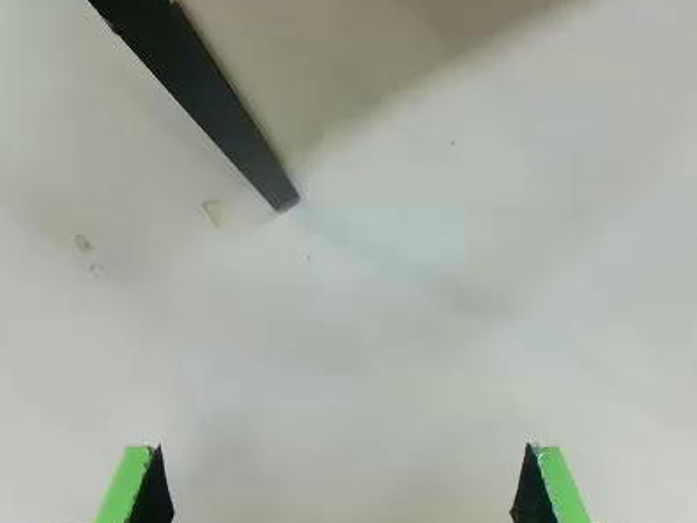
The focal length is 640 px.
What distance is pixel x=280, y=345 from the camera at?
Answer: Approximately 0.244 metres
What's the distance to pixel x=197, y=272 from the camera position?
Answer: Approximately 0.251 metres
Distance from pixel x=197, y=272 to pixel x=280, y=345?
Answer: Approximately 0.045 metres
So how far away from us is pixel x=4, y=507 in this picture?
Answer: Approximately 0.244 metres
Estimate the distance between the camera and pixel x=73, y=209.
Answer: Approximately 0.261 metres
If I drew a straight line from pixel x=73, y=209 to pixel x=337, y=108, how long would it be?
Answer: Approximately 0.122 metres
What depth does the camera see pixel x=337, y=108 at?
Answer: Approximately 0.257 metres
